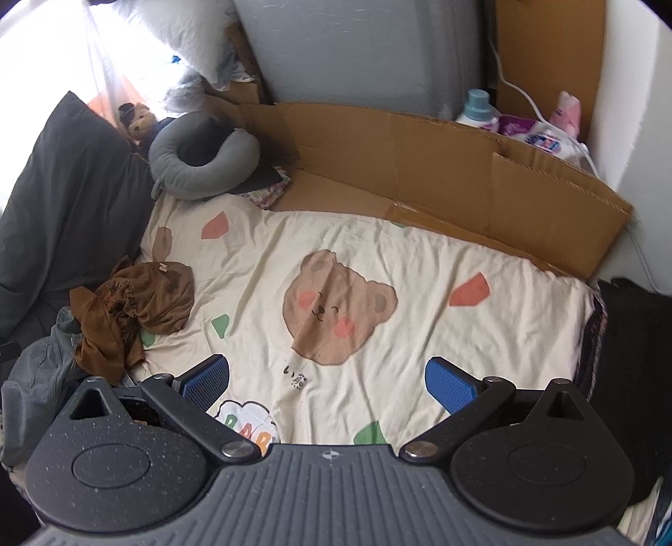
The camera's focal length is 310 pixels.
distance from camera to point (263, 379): 51cm
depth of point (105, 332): 54cm
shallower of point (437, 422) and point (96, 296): point (437, 422)
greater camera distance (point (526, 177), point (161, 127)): point (161, 127)
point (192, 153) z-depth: 69cm
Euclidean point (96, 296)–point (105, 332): 10cm
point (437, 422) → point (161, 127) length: 100cm
